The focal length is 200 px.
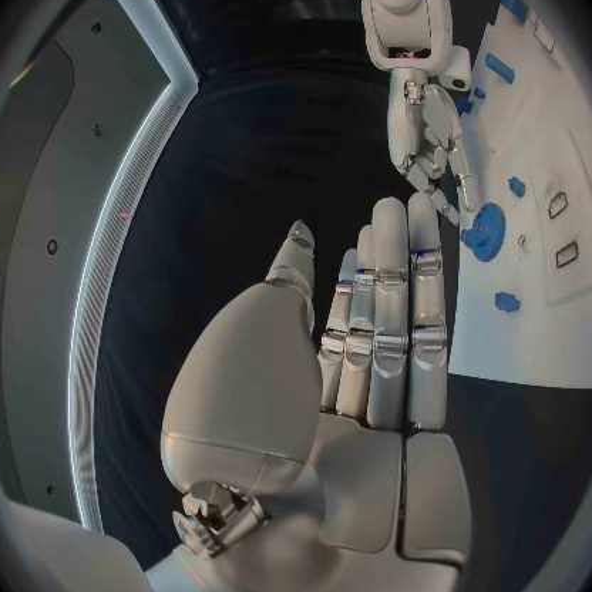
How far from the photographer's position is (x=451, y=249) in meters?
0.265

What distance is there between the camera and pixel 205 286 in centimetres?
72.8

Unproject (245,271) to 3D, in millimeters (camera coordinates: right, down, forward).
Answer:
(-181, -72, 683)

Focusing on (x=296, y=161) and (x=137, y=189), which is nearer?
(x=296, y=161)

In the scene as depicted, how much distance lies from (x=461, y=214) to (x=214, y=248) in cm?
79.5

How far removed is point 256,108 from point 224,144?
230mm

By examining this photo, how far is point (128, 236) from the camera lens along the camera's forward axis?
1.026 meters

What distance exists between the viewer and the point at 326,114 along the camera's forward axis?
0.701 meters

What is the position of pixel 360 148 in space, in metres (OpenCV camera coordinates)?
(0.241, -0.445, 0.629)

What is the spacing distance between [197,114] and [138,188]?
581 millimetres

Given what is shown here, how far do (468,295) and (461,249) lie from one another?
2.46 inches

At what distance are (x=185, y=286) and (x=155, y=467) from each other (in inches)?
28.56

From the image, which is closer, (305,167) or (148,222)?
(305,167)

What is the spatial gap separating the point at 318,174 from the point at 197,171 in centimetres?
66.2

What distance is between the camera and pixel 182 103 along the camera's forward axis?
40.93 inches

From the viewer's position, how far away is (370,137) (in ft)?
2.051

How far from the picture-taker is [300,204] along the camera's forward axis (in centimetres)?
66.0

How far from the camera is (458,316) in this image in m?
0.231

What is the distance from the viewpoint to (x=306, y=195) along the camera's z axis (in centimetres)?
65.9

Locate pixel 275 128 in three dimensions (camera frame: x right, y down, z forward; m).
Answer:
(-0.096, -0.612, 0.763)

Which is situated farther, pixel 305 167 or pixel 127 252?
pixel 127 252
